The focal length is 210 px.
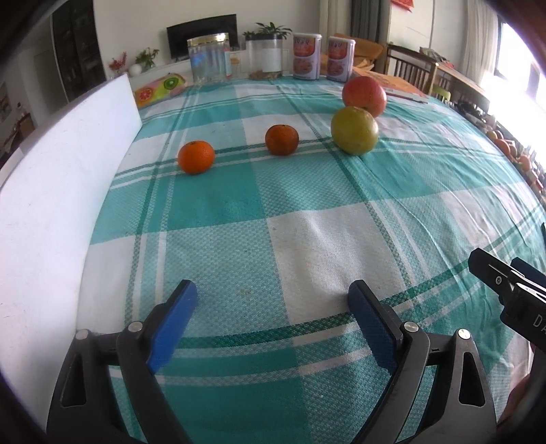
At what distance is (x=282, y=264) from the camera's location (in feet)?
0.408

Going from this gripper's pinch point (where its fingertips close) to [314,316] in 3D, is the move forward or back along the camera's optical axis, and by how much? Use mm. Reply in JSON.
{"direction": "back", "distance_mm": 27}

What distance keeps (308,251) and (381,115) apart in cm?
28.7

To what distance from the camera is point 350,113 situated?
0.542 feet

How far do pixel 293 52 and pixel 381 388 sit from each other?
55.5 centimetres

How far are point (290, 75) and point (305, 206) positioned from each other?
1.429ft

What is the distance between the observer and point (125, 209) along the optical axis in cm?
15.5

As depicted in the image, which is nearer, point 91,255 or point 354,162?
point 91,255

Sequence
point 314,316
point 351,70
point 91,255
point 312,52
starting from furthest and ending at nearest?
point 351,70
point 312,52
point 91,255
point 314,316

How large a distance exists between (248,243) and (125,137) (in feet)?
0.770

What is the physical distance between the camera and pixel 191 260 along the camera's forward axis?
0.126m

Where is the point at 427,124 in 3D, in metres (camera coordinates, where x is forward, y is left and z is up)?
(0.275, -0.290, 0.188)

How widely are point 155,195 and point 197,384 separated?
0.150 meters

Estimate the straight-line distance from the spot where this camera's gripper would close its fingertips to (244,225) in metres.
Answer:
0.041

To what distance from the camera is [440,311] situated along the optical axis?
0.311 feet

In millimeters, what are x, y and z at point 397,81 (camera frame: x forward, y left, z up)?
(402, -355, 401)

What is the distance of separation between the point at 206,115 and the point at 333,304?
0.934 ft

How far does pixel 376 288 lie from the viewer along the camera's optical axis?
0.363 ft

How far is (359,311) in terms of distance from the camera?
0.305 feet

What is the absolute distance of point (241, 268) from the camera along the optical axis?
0.123 meters

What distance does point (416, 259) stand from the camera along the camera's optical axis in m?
0.121

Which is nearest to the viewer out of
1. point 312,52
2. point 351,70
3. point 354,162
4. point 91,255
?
point 91,255

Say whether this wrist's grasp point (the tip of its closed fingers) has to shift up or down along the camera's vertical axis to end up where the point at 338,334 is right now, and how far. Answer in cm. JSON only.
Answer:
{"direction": "down", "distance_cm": 2.2}

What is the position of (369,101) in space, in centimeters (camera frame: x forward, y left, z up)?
(22.7, -13.5, 16.8)

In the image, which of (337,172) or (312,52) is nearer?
(337,172)

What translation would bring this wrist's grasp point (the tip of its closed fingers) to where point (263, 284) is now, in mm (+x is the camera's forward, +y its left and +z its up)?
(-14, 4, 2)
